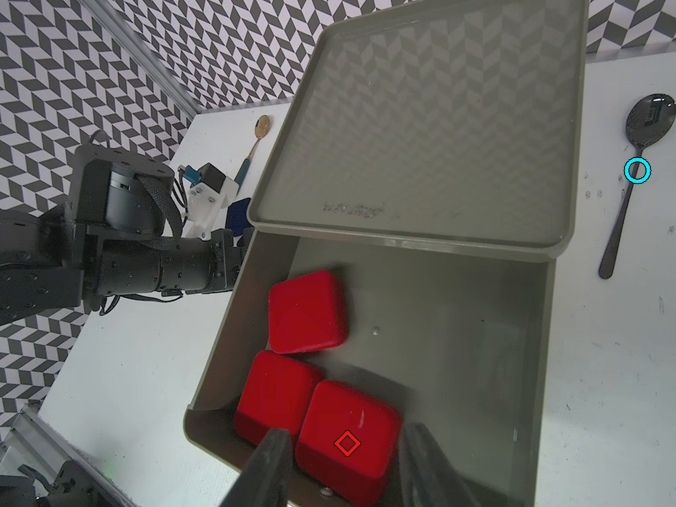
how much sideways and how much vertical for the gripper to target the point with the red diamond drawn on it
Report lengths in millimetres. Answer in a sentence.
Move the gripper 7 millimeters right and 85 millimeters down.

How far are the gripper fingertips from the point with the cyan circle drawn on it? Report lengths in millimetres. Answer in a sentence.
The fingertips are 425 millimeters from the point with the cyan circle drawn on it.

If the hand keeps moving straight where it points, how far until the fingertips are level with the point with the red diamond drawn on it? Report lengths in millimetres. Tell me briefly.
57 millimeters along the approach axis.

